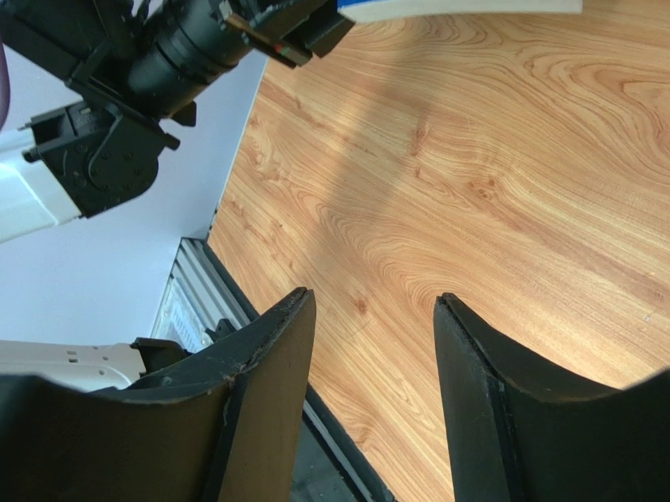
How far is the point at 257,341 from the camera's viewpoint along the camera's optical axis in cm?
10.2

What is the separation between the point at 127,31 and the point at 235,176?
37.6 centimetres

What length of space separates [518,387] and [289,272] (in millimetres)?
488

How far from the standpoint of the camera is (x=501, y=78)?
13.66 inches

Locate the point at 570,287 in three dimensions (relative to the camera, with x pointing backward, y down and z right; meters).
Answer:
(-0.293, 0.025, 0.160)

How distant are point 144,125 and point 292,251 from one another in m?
0.256

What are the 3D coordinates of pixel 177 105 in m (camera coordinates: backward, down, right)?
(-0.338, -0.106, -0.114)

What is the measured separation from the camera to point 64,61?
29.4cm

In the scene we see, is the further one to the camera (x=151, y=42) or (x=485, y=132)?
(x=485, y=132)

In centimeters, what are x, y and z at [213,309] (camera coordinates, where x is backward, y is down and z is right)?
(-68.3, 8.7, -17.7)

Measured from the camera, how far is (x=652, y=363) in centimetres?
25.2

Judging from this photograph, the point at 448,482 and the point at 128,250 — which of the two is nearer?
the point at 448,482

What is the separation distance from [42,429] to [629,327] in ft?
1.006

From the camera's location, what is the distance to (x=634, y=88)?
0.271 meters

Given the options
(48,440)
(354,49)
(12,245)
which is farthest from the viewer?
(12,245)

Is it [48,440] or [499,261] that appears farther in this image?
[499,261]

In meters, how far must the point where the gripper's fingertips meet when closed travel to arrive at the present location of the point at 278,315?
0.038

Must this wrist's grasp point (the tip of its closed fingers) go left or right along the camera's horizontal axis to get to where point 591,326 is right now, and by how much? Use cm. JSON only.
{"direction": "right", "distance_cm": 15.6}

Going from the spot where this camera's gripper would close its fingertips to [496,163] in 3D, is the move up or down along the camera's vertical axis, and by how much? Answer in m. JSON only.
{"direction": "up", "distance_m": 0.086}

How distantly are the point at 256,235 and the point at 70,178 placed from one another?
307 millimetres

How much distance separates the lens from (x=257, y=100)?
2.112 ft

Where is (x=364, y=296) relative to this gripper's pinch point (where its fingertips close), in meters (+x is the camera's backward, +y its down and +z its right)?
(-0.297, 0.029, 0.019)

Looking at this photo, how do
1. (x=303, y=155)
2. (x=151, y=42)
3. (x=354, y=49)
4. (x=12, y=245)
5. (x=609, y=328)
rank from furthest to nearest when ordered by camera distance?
1. (x=12, y=245)
2. (x=303, y=155)
3. (x=354, y=49)
4. (x=151, y=42)
5. (x=609, y=328)

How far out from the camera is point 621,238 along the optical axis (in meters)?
0.271

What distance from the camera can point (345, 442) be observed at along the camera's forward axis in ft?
1.488

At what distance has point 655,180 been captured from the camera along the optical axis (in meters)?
0.258

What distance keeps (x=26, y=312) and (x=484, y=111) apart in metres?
0.737
